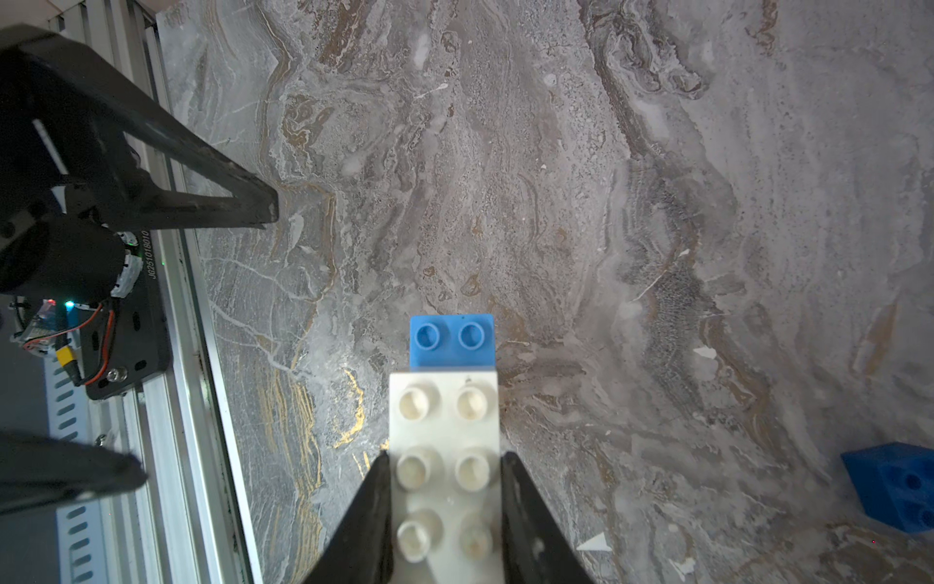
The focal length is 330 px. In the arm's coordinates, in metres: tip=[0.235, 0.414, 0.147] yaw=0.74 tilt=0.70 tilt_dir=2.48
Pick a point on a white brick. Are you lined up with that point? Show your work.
White brick: at (444, 404)
Going straight down, the gripper lands at: (450, 474)
Offset right in the picture ≈ -0.002 m
Offset up in the picture ≈ 0.019 m
Picture right, in the arm's axes = (cos(yaw), sin(yaw)) = (cos(0.74), sin(0.74)) = (0.738, 0.674)
Picture up, in the arm's axes = (-sin(yaw), cos(yaw)) = (-0.674, 0.738)
Move = offset right × picture right + offset up × picture up = -0.002 × (0.738, 0.674) + 0.019 × (-0.674, 0.738) = (-0.014, 0.013) m
New position = tip + move = (0.235, 0.414) + (-0.014, 0.013) = (0.221, 0.427) m
Length of the move = √((-0.014)² + 0.013²) = 0.019 m
Lined up (within 0.02 m)? 0.019 < 0.02, so yes
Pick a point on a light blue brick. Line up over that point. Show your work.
Light blue brick: at (451, 338)
Going straight down, the gripper lands at: (450, 474)
Offset right in the picture ≈ -0.001 m
Offset up in the picture ≈ 0.037 m
Picture right, in the arm's axes = (cos(yaw), sin(yaw)) = (cos(0.74), sin(0.74)) = (0.738, 0.674)
Picture up, in the arm's axes = (-sin(yaw), cos(yaw)) = (-0.674, 0.738)
Move = offset right × picture right + offset up × picture up = -0.001 × (0.738, 0.674) + 0.037 × (-0.674, 0.738) = (-0.026, 0.027) m
New position = tip + move = (0.235, 0.414) + (-0.026, 0.027) = (0.209, 0.441) m
Length of the move = √((-0.026)² + 0.027²) = 0.037 m
Lined up to begin with (within 0.02 m)? 0.037 ≥ 0.02, so no
